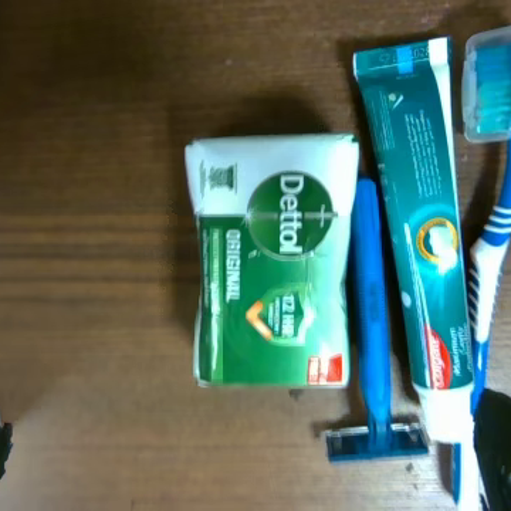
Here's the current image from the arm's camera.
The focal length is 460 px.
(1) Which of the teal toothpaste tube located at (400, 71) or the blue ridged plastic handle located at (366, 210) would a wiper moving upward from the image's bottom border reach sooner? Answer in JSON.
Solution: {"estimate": "the blue ridged plastic handle"}
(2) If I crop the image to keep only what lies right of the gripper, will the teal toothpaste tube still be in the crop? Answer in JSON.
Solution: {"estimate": "yes"}
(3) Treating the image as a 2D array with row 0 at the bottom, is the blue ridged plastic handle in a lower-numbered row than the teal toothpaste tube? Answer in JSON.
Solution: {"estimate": "yes"}
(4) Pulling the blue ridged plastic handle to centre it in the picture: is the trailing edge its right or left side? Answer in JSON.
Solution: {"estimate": "right"}
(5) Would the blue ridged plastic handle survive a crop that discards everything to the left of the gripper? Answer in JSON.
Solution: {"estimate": "yes"}
